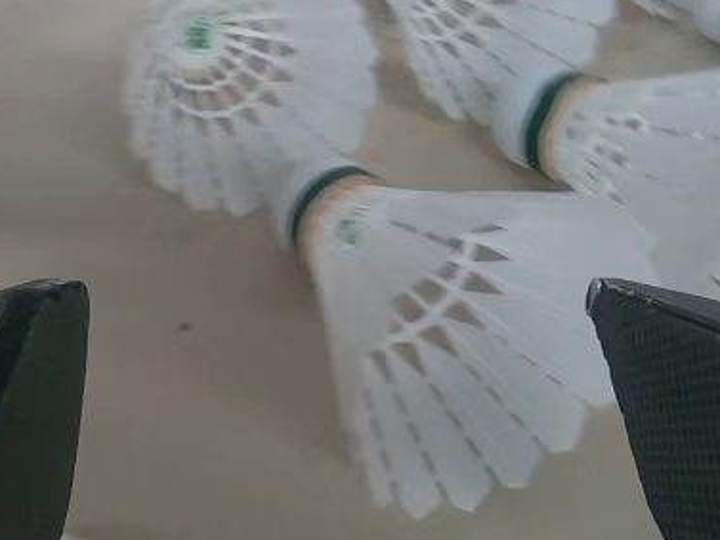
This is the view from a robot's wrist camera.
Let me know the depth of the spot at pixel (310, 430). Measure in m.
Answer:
Its depth is about 0.147 meters.
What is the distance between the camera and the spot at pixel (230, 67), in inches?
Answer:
Depth: 7.3 inches.
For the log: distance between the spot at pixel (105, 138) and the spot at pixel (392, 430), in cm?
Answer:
Approximately 12.3 centimeters.
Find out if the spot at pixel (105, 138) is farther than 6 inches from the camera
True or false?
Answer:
true
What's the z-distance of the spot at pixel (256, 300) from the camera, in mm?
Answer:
The spot at pixel (256, 300) sits about 167 millimeters away.
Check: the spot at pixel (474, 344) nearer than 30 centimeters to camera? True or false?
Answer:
true
